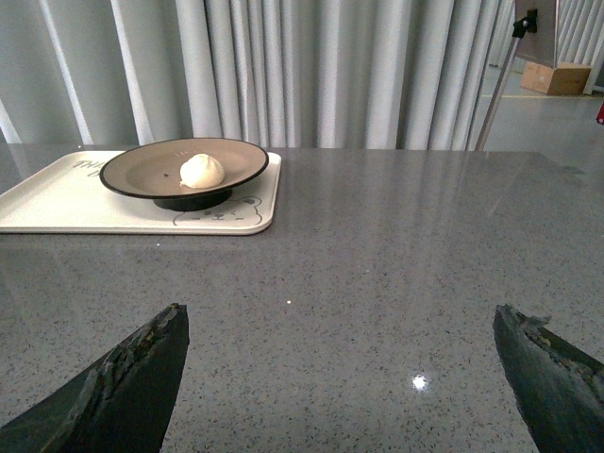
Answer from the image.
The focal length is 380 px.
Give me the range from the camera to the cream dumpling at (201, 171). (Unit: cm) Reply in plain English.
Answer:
From the lens, the cream dumpling at (201, 171) is about 49.0 centimeters away.
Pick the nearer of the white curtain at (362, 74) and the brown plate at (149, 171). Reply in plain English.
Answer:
Of the white curtain at (362, 74) and the brown plate at (149, 171), the camera is closer to the brown plate.
